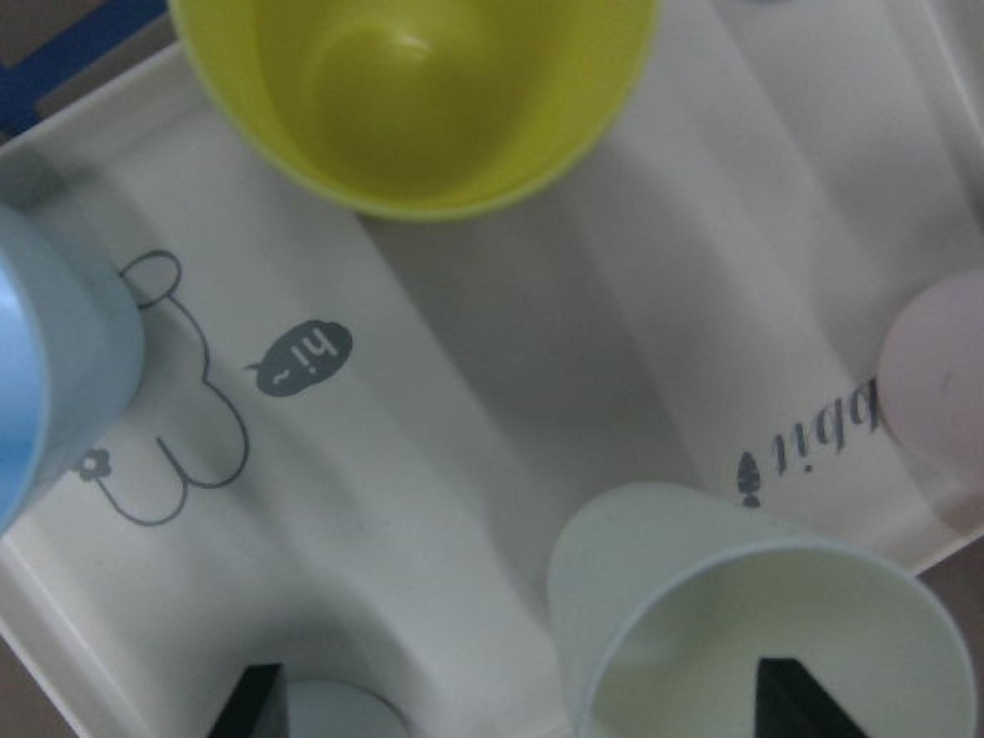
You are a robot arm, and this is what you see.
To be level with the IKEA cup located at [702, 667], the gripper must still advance 56 mm.
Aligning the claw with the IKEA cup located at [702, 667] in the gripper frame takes 57 mm right and 24 mm down.
